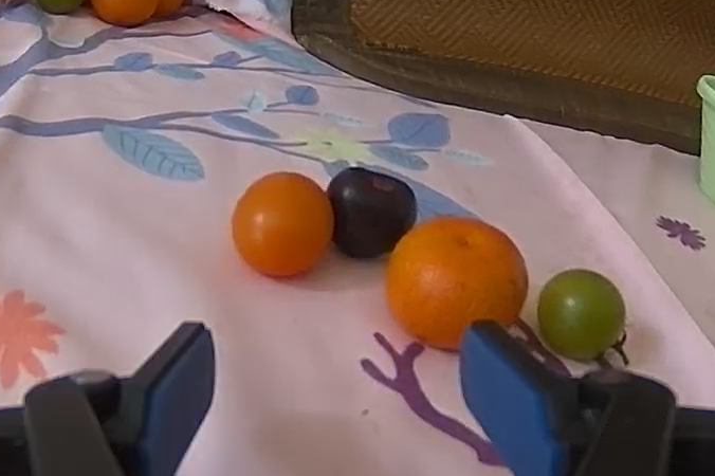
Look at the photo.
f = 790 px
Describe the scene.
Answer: Several round fruits sit on a patterned cloth, in front of a gripper with two dark jaws. More fruit is partly visible at the top left, and a brown woven item with a dark border lies at the back. Part of a pale green object shows at the right edge.
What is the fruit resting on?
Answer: A pale pink patterned cloth
Which is the closer of the two, the green-brown fruit @ (582, 313) or the pink floral cloth @ (120, 329)?
Answer: the pink floral cloth
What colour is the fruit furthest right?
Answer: The fruit furthest right is green.
